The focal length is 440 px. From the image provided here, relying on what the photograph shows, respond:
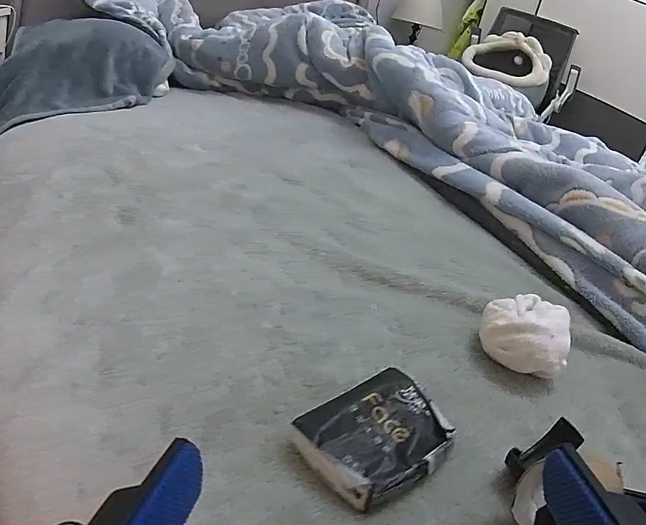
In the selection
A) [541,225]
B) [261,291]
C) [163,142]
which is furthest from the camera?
[163,142]

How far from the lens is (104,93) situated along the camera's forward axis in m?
0.75

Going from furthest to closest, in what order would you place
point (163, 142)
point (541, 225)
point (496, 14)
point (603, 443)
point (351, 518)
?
point (496, 14), point (163, 142), point (541, 225), point (603, 443), point (351, 518)

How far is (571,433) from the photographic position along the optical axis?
0.20 meters

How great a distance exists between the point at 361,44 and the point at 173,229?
0.60 m

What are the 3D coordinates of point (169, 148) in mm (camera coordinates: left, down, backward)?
(204, -155, -553)

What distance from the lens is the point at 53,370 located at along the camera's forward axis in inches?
8.84

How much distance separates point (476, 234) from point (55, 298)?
1.381 ft

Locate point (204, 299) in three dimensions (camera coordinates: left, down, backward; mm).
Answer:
(81, 24, -294)

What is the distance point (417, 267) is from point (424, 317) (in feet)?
0.25

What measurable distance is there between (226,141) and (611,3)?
6.747ft

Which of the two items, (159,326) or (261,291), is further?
(261,291)

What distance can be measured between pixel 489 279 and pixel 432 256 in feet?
0.19

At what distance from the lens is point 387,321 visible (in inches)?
12.09

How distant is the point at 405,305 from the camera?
32.7 centimetres

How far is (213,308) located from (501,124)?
0.59 metres

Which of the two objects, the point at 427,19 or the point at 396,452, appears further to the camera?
the point at 427,19

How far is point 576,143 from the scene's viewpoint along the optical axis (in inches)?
33.53

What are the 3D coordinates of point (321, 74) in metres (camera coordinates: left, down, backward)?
(0.010, -0.382, -0.839)

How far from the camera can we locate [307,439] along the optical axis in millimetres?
190

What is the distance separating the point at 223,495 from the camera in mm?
176

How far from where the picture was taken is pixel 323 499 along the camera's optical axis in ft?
0.59

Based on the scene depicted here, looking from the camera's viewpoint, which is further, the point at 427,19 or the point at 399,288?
the point at 427,19
